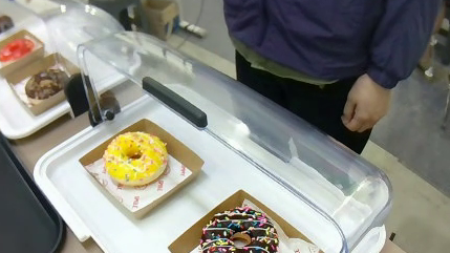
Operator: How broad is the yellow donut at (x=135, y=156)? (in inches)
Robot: 3.6 in.
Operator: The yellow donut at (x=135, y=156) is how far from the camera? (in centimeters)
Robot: 55.7 cm.
